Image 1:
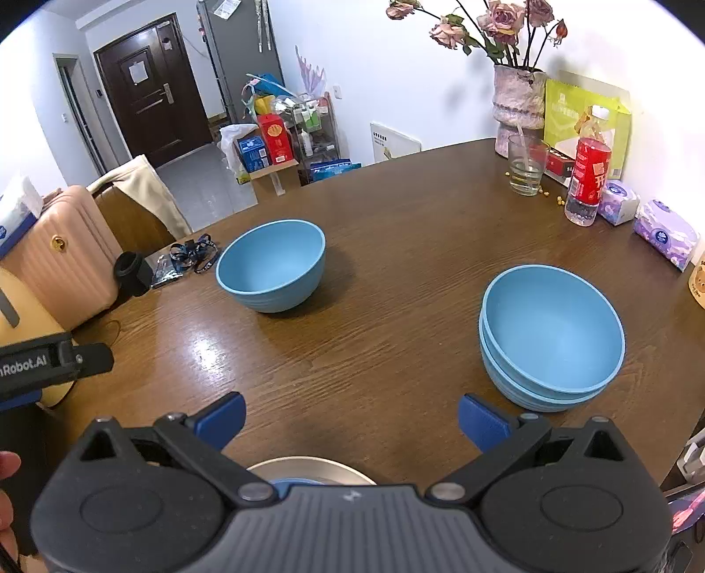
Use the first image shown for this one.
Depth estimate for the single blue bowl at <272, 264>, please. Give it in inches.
17.9
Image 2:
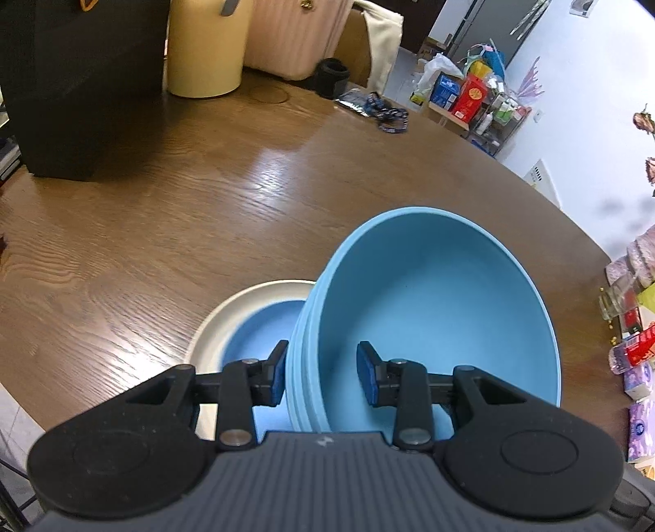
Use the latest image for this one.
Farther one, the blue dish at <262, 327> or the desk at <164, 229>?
desk
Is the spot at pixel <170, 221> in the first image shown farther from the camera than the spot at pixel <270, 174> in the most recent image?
yep
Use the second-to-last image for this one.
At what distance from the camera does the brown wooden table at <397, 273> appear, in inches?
17.3
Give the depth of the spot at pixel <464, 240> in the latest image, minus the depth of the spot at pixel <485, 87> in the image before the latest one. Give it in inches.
-21.3
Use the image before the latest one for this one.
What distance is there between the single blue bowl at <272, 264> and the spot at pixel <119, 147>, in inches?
171.1
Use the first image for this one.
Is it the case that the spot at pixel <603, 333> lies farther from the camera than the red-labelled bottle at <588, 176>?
nope
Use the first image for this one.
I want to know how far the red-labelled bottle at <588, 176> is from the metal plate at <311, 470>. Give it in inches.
22.2
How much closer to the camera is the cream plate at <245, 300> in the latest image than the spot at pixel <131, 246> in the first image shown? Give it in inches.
15.7
